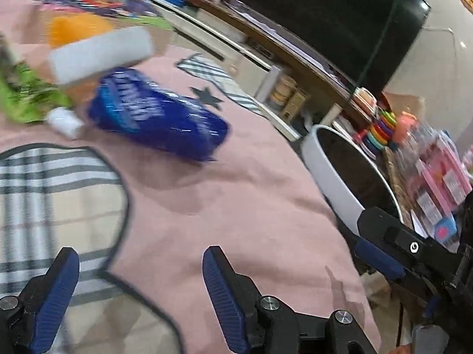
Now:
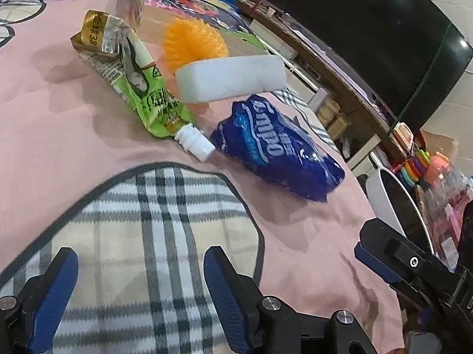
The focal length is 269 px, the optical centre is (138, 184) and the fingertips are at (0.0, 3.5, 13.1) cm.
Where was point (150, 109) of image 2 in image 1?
[19, 100]
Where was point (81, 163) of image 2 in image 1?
out of view
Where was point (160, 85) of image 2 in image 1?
[30, 78]
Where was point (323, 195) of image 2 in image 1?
[206, 152]
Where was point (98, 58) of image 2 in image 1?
out of view
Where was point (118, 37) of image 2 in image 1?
out of view
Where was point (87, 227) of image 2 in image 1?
out of view
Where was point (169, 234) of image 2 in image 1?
[27, 204]
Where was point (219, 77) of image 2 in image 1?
[74, 58]
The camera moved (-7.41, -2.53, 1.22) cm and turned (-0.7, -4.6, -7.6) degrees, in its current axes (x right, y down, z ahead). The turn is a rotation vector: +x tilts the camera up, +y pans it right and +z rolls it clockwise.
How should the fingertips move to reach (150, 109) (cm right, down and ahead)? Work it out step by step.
In image 1: (19, 100)
Lens distortion: too large to triangulate
Depth by eye ~ 17.5 cm
Right of the camera = (x - centre x) * depth / focal length = (150 - 138) * 17.5 / 269 = 0.8 cm
Down from the camera = (y - centre y) * depth / focal length = (109 - 184) * 17.5 / 269 = -4.9 cm
Offset = (right, down, depth) - fingertips = (0.8, -4.9, 17.5) - (0.0, 3.5, 13.1) = (0.8, -8.4, 4.4) cm
Between the fingers? no
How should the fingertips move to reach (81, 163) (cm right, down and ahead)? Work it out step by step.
In image 1: out of view, so can't triangulate
Depth by eye ~ 15.3 cm
Right of the camera = (x - centre x) * depth / focal length = (81 - 138) * 15.3 / 269 = -3.2 cm
Down from the camera = (y - centre y) * depth / focal length = (163 - 184) * 15.3 / 269 = -1.2 cm
Offset = (right, down, depth) - fingertips = (-3.2, -1.2, 15.3) - (0.0, 3.5, 13.1) = (-3.2, -4.7, 2.2) cm
Between the fingers? no
